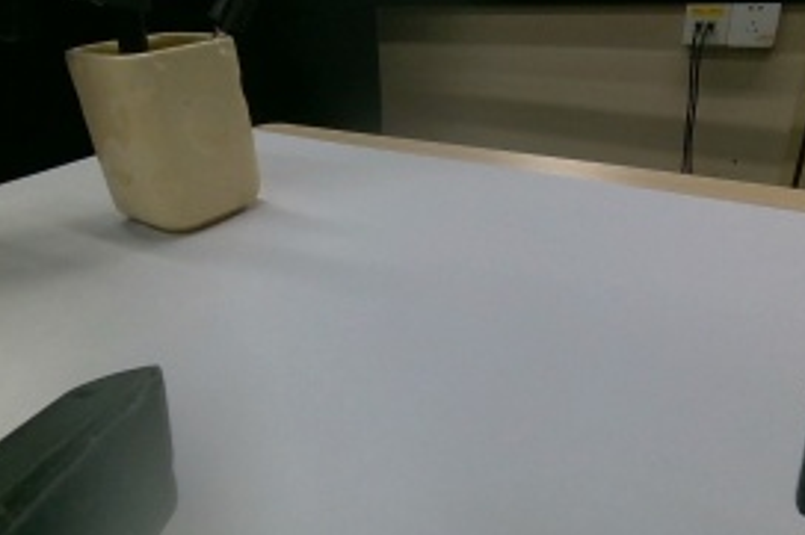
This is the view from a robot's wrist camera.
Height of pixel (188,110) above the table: 7.4 cm
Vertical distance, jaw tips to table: 8.6 cm
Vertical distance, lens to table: 15.3 cm
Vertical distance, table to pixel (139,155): 5.4 cm
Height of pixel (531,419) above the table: 0.0 cm
